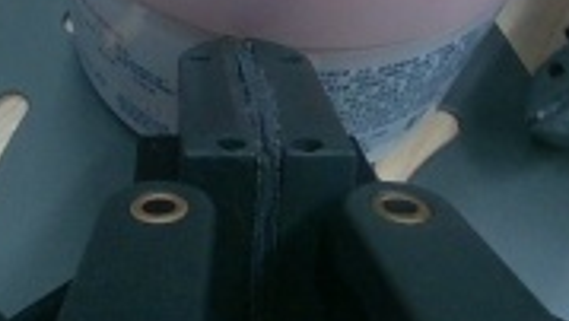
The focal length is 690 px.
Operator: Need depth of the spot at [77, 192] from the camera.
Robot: 0.142 m
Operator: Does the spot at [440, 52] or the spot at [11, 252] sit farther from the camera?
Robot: the spot at [11, 252]
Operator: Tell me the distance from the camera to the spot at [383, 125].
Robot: 0.126 m
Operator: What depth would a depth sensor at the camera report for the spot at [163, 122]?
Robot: 0.130 m
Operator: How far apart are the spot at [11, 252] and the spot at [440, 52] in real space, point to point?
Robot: 0.089 m
